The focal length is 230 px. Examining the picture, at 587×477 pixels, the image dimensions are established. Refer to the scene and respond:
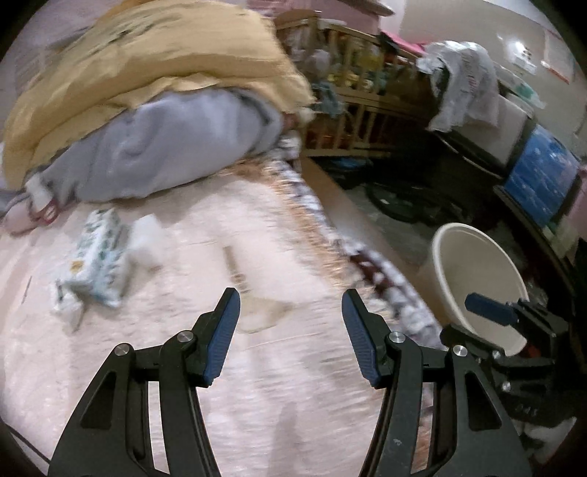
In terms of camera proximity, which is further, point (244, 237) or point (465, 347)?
point (244, 237)

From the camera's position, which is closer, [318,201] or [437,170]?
[318,201]

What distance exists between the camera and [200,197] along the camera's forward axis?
30.0cm

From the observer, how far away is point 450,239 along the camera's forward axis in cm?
34.7

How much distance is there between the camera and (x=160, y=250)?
22.6 centimetres

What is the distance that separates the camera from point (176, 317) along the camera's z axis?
7.61 inches

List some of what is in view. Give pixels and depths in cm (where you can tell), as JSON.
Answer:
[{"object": "patterned tissue pack", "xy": [97, 257], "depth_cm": 19.9}, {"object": "yellow pillow", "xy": [147, 70], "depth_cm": 20.4}, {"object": "pink blanket", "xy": [165, 302], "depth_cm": 20.3}, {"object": "white scrap", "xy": [147, 235], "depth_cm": 22.4}, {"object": "blue pack", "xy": [543, 176]}]

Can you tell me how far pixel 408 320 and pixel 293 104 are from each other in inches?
13.25

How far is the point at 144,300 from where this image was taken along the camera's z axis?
20.2 cm

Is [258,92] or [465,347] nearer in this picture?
[465,347]

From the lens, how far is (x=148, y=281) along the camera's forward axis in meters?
0.217

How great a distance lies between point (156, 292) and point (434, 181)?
1.486 meters

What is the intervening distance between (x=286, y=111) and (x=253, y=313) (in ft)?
0.945

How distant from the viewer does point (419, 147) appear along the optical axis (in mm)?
1028

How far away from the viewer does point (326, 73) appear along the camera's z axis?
0.703 m

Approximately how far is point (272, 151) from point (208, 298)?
0.258 m

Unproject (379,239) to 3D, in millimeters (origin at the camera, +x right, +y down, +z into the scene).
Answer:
(122, 0, 292)

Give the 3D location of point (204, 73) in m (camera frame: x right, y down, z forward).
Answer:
(-0.123, -0.239, 0.242)
